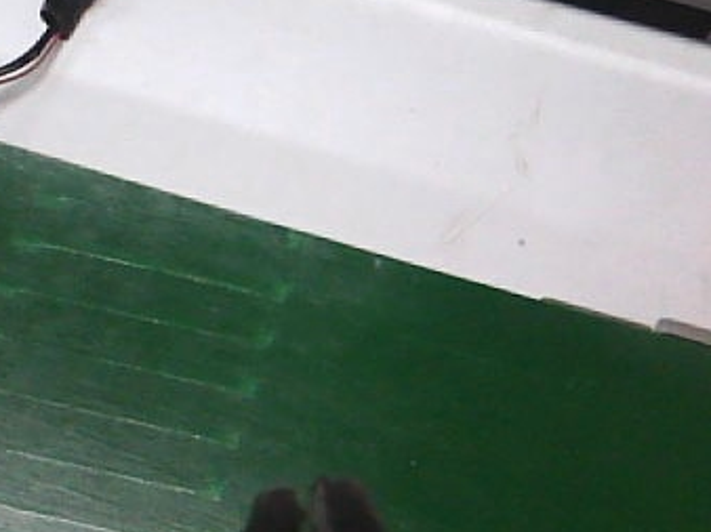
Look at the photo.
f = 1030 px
I need to know: is pixel (371, 352) nearer the camera than pixel (432, 200) is?
1: No
2: Yes
=> 2: Yes
Give me the range from the camera to pixel (604, 335).
1: 29.4 cm
2: 20.3 cm
3: 42.6 cm
=> 1: 29.4 cm
Which of pixel (169, 402) and pixel (434, 68) is the camera farther from?
1: pixel (169, 402)
2: pixel (434, 68)
=> 2: pixel (434, 68)
Need the closer of pixel (674, 194) and pixel (575, 387) to the camera.
1: pixel (575, 387)
2: pixel (674, 194)
=> 1: pixel (575, 387)
